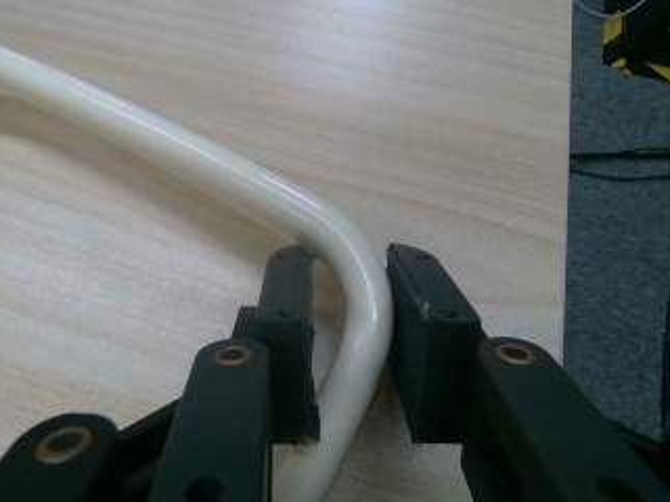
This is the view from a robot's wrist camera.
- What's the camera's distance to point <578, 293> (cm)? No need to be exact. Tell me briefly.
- 90 cm.
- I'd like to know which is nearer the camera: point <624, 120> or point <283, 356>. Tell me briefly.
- That's point <283, 356>.
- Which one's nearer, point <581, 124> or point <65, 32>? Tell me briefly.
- Point <65, 32>.
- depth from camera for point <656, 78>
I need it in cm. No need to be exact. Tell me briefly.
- It's 114 cm away.
